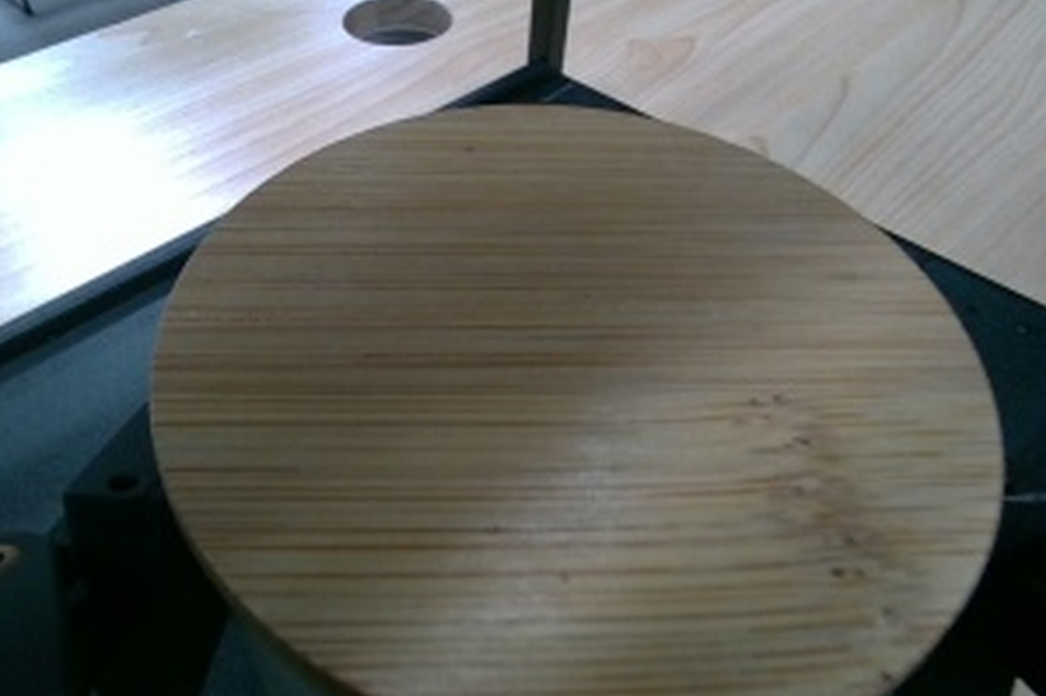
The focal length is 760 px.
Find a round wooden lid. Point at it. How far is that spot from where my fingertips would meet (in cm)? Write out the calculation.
Where the fingertips would meet: pixel (512, 400), depth ≈ 11.4 cm
Round wooden lid: pixel (578, 428), depth ≈ 7.0 cm
Ahead = object depth - fingertip depth = 7.0 - 11.4 = -4.4 cm
Right of the fingertips ≈ 0.2 cm
Down from the fingertips ≈ 0.0 cm
Distance = sqrt(ahead^2 + right^2 + down^2) = sqrt((-4.4)^2 + 0.2^2 + 0.0^2) = 4.4 cm
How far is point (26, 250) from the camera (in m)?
0.241
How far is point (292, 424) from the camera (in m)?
0.070
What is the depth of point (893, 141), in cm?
27.6
